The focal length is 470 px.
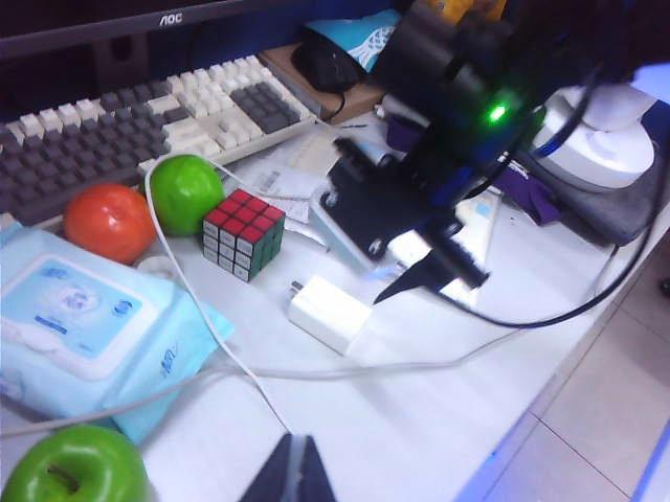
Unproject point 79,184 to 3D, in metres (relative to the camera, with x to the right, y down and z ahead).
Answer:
(-0.261, -0.067, 0.471)

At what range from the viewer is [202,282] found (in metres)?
0.472

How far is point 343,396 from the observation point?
0.423 meters

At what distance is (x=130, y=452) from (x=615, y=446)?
137.0cm

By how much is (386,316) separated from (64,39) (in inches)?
14.82

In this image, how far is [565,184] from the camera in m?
0.632

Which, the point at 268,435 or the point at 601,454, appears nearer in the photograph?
the point at 268,435

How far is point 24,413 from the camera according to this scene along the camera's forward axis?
14.01 inches

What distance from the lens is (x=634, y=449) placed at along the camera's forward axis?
1294 millimetres

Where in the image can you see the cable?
[209,325]

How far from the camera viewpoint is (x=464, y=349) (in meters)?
0.483

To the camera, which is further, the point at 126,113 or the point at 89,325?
the point at 126,113

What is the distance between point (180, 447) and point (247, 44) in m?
0.565

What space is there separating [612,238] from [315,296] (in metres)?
0.406

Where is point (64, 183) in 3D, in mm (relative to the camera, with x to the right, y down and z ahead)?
(-272, -67, 465)

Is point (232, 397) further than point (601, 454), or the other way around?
point (601, 454)

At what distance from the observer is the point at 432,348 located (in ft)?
1.561

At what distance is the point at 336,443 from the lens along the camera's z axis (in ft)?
1.296
